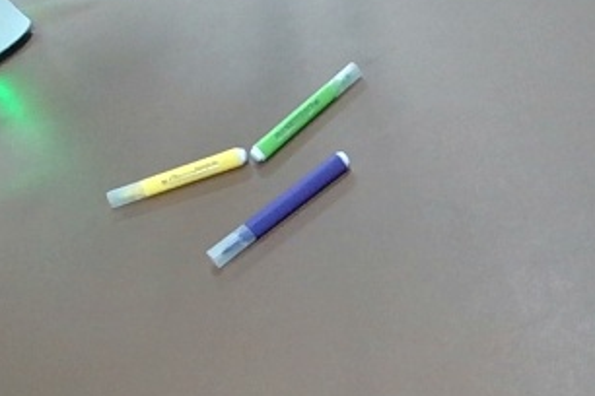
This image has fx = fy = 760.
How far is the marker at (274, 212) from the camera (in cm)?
58.6
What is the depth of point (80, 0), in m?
1.142
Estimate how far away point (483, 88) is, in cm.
61.4
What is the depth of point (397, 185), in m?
0.560
